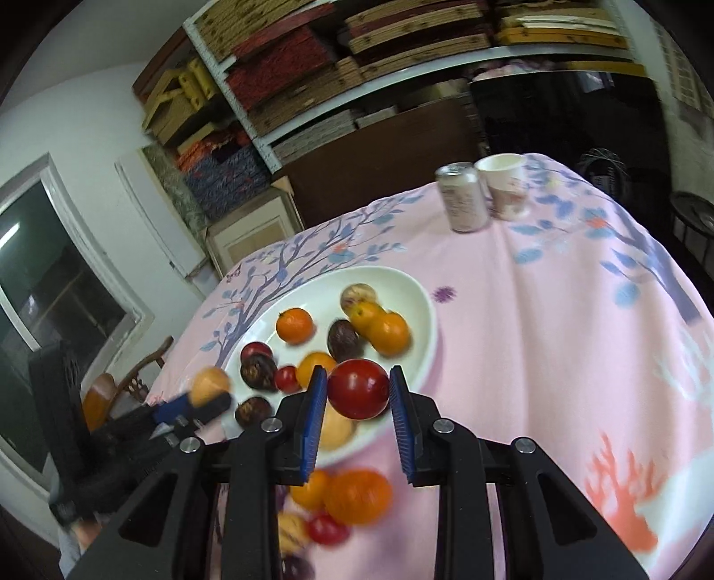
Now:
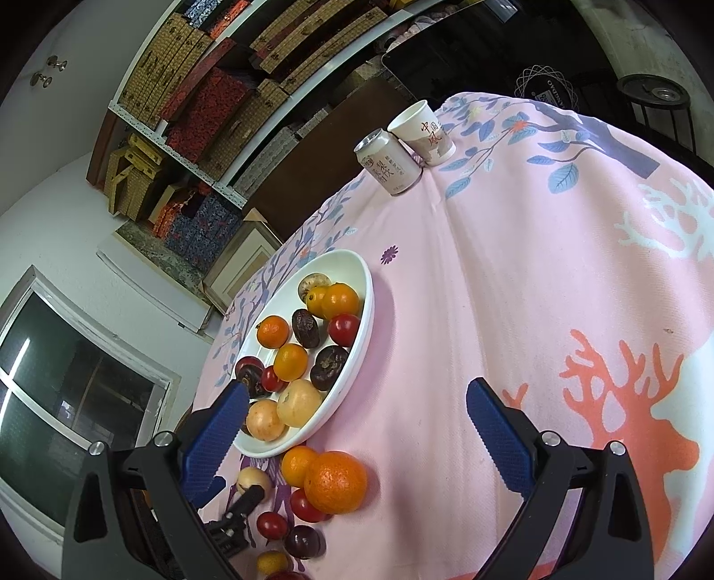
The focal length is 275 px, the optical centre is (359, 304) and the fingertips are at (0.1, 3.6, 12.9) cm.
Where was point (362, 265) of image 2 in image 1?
[427, 303]
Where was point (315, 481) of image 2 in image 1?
[340, 494]
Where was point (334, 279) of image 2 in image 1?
[386, 302]
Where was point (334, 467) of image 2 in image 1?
[362, 484]
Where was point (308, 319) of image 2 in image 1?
[350, 334]
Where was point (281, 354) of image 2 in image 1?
[311, 360]
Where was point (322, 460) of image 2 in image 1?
[350, 477]
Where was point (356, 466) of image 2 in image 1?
[386, 485]
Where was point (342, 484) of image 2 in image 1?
[370, 499]
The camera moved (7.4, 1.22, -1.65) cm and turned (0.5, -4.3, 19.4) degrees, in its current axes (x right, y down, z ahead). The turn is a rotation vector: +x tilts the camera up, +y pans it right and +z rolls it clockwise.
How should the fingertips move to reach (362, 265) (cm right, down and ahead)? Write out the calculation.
Same point in image 1: (427, 303)
Lens distortion: small
Corrected for the turn = (427, 303) rotated by (-0.5, 4.3, -19.4) degrees = (445, 279)
Shift in x = 445 - 362 = 83 px
Pixels from centre = 445 - 359 = 86 px
Depth = (focal length * move right - pixels from centre * move ahead) / shift = (275 * 7.4 - 86 * (-1.65)) / 83 = (2035 - (-141.9)) / 83 = 2176.9 / 83 = 26.2 cm
Right of the camera = (x - centre x) * depth / focal length = (362 - 359) * 26.2 / 275 = 0.3 cm
Down from the camera = (y - centre y) * depth / focal length = (265 - 304) * 26.2 / 275 = -3.7 cm
From the fingertips = (right, down, depth) - fingertips = (0.3, -3.7, 26.2) - (0.1, 3.6, 12.9) = (0.2, -7.3, 13.3) cm
Between the fingers? no
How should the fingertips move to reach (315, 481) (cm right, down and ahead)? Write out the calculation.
Same point in image 1: (340, 494)
Lens distortion: too large to triangulate
Depth by eye ~ 14.9 cm
Right of the camera ~ -2.8 cm
Down from the camera ~ 11.3 cm
From the fingertips = (right, down, depth) - fingertips = (-2.8, 11.3, 14.9) - (0.1, 3.6, 12.9) = (-2.9, 7.7, 2.0) cm
Between the fingers? no
